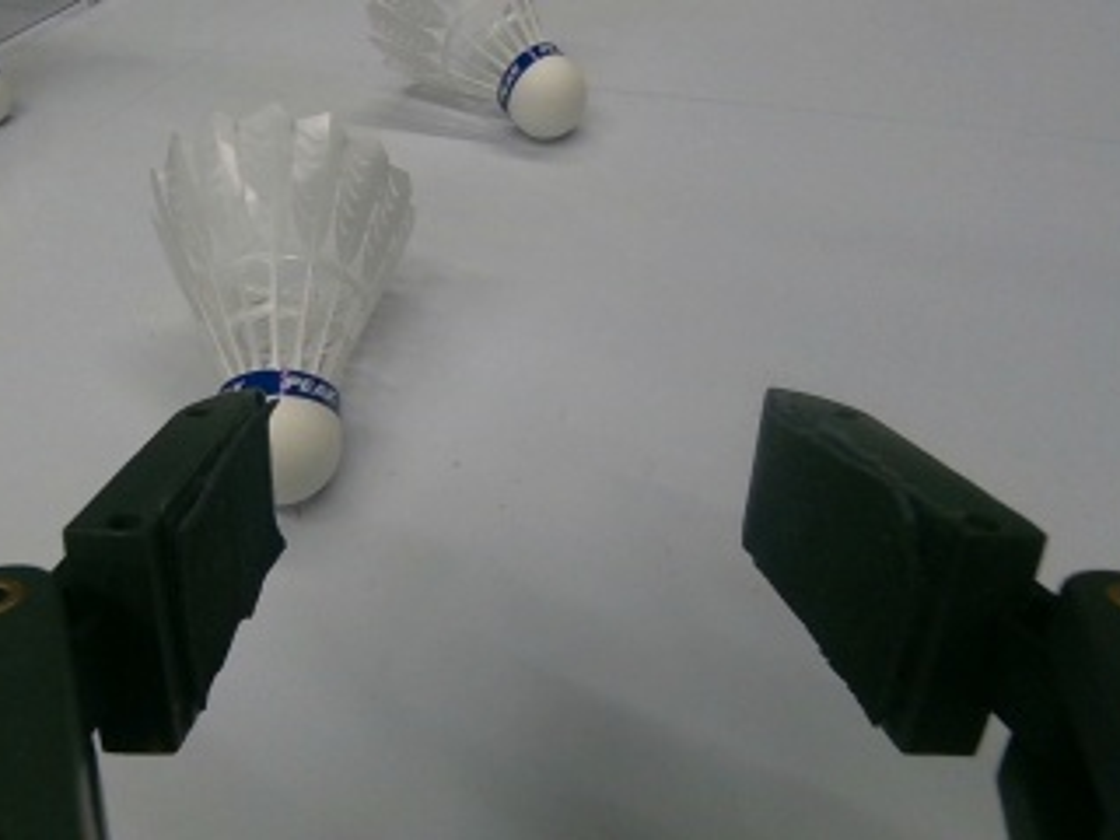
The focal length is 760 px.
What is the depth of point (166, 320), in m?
0.213
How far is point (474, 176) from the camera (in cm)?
24.5
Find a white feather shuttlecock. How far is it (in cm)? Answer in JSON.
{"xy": [285, 218], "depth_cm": 16.1}
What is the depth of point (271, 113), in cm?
16.4
